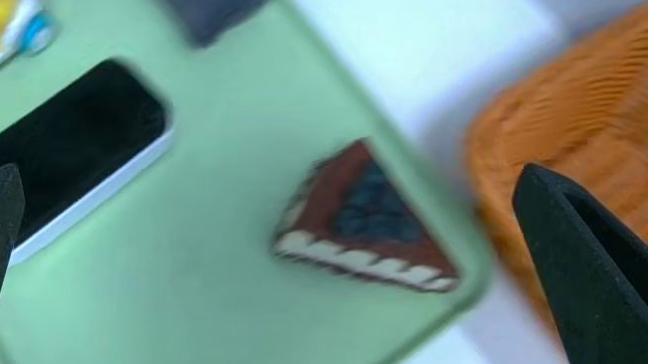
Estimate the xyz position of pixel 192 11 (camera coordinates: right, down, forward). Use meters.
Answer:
(-0.078, -0.100, 0.376)

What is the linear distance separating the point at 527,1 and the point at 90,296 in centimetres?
36.8

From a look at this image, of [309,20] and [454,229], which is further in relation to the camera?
[309,20]

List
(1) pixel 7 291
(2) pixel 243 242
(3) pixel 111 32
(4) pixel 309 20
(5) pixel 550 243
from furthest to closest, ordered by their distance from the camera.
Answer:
(4) pixel 309 20 → (3) pixel 111 32 → (2) pixel 243 242 → (1) pixel 7 291 → (5) pixel 550 243

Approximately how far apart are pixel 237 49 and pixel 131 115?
0.098 m

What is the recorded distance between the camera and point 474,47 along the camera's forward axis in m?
0.469

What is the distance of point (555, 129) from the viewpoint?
15.66 inches

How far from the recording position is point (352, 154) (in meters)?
0.356

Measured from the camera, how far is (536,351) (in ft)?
1.279

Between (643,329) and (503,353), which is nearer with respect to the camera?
(643,329)

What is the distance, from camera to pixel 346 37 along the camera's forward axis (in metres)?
0.444

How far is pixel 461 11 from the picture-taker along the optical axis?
47.8cm

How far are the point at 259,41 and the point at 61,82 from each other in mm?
128

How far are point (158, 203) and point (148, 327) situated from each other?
0.235 feet

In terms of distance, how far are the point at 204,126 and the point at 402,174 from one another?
0.124 meters

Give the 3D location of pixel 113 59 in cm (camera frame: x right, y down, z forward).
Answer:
(-11.9, -7.0, 35.3)

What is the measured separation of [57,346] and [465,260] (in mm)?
236

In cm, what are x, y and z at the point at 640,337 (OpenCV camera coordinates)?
(3.9, 2.0, 8.7)

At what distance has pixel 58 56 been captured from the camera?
0.379 metres

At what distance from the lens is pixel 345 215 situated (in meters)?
0.340

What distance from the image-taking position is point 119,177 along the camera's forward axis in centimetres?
34.1

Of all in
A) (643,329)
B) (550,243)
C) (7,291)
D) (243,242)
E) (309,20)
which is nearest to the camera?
(643,329)

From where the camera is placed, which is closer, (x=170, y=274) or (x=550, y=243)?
(x=550, y=243)
